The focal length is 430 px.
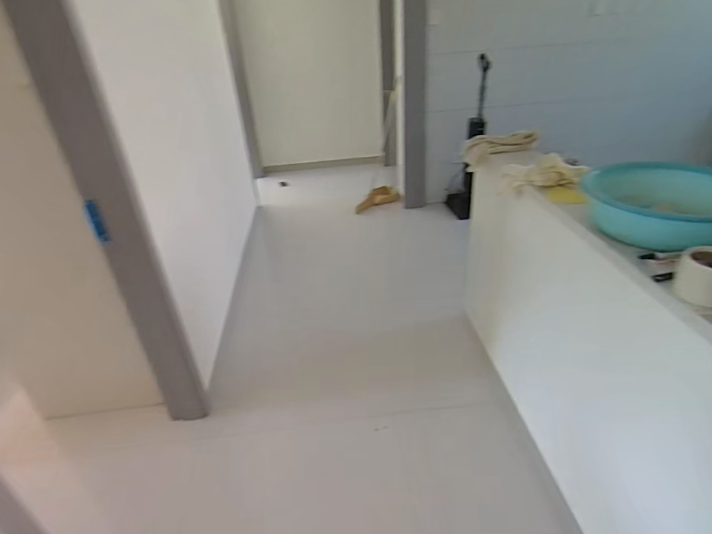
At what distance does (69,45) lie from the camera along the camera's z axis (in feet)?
3.615

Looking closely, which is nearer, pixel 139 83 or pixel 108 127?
pixel 108 127

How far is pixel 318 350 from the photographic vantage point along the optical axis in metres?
2.010

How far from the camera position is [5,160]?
4.865 feet

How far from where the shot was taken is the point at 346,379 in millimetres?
1926

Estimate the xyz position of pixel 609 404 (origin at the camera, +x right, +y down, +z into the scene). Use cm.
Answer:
(65.4, 35.4, 111.5)

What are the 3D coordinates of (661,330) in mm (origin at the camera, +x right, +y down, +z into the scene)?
(642, 133, 909)

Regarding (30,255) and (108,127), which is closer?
(108,127)

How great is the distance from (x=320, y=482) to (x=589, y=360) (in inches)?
47.18

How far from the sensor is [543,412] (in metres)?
1.443

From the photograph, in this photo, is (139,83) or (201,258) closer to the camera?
(139,83)

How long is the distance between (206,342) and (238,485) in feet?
2.168

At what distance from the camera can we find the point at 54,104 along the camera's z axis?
3.851 ft

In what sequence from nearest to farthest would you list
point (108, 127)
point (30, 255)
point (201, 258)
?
point (108, 127), point (30, 255), point (201, 258)

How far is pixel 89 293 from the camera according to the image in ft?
5.832

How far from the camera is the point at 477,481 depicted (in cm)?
152.0

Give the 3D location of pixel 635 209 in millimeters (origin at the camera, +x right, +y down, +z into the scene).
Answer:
(714, -147, 1105)

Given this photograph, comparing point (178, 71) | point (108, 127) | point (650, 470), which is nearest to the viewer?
point (650, 470)

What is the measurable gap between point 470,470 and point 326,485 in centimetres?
61.3

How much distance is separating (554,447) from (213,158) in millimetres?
1858

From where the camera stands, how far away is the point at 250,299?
6.840ft

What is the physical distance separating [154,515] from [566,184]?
2003mm

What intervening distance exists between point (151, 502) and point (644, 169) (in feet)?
6.938
